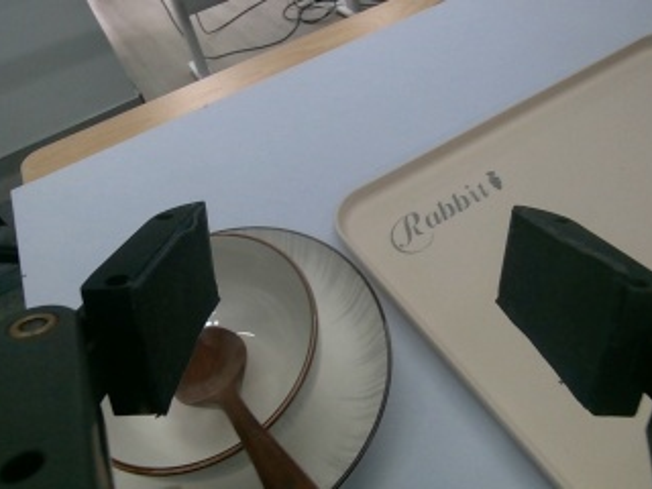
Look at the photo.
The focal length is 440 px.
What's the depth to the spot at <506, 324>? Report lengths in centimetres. The spot at <506, 324> sits about 25.3 cm away.
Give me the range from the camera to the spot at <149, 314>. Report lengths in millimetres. It's roughly 78 mm from the lens.
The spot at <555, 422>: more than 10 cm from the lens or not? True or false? true
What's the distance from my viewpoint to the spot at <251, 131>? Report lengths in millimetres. About 419 mm from the camera.
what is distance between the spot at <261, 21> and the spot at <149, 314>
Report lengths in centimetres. Somewhere around 246.3 cm.
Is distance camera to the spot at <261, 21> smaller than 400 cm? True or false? true
